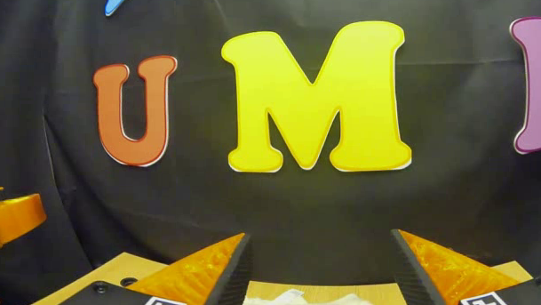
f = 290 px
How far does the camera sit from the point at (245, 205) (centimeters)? 58.7 centimetres
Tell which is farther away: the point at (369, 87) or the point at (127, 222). the point at (127, 222)
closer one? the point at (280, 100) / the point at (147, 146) the point at (280, 100)
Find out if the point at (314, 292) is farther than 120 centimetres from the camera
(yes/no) no
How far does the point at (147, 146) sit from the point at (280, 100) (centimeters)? 35.1 centimetres
